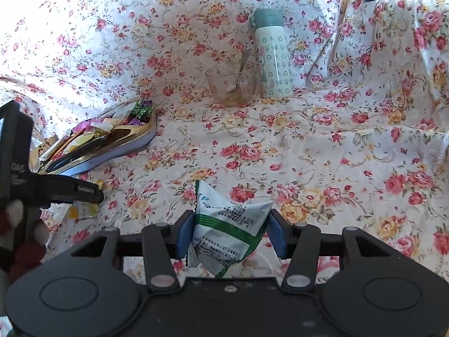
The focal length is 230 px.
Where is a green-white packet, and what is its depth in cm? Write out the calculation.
Position in the image: (228, 231)
Endpoints: (195, 225), (258, 243)
Size in pixels = sqrt((258 - 195)**2 + (243 - 225)**2) = 66 px
Actual size ~ 3.6 cm
Distance from the camera = focal length * actual size / size in pixels = 230 * 3.6 / 66 = 12.5 cm
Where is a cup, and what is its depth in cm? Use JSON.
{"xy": [232, 88], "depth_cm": 44.4}
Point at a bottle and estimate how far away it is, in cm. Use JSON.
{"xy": [268, 22], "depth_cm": 39.9}
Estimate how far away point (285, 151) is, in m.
0.293
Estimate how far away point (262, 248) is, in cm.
19.1
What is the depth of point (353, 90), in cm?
36.0
